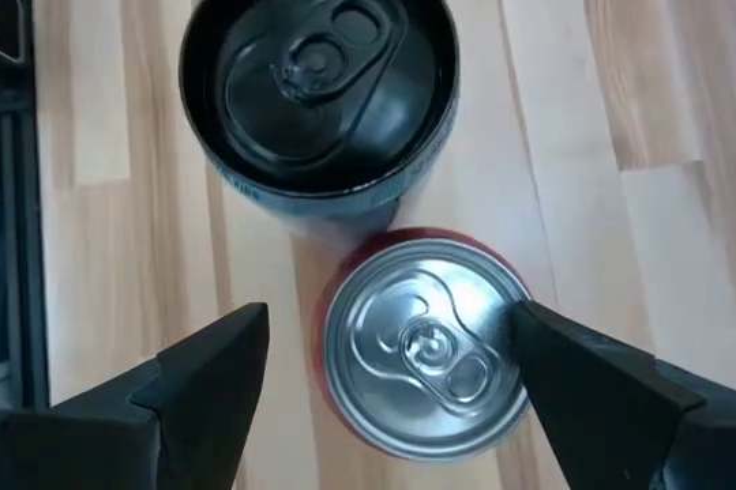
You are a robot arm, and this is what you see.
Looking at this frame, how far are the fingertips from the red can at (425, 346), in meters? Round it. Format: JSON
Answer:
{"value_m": 0.01}
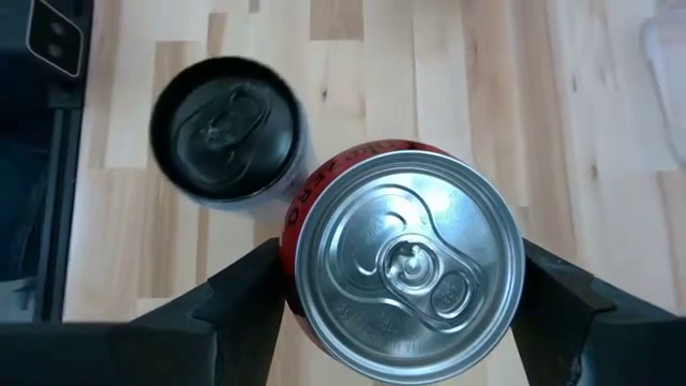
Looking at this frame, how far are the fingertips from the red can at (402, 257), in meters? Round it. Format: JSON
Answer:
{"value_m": 0.03}
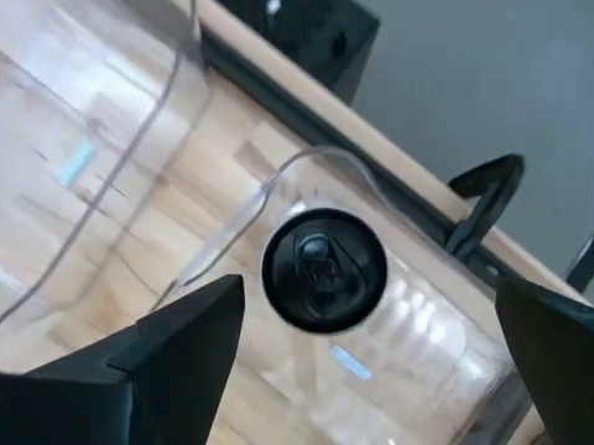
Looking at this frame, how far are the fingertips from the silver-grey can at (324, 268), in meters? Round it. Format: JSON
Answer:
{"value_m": 0.07}
